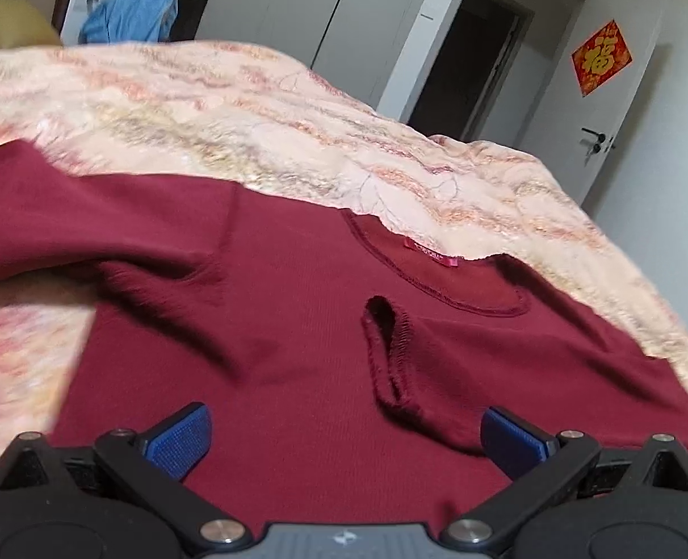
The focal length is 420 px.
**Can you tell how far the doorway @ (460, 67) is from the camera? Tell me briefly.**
376 centimeters, roughly.

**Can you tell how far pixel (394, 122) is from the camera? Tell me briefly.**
127 centimeters, roughly.

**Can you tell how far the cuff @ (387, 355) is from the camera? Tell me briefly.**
21 centimeters, roughly.

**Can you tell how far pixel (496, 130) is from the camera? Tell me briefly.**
366 centimeters, roughly.

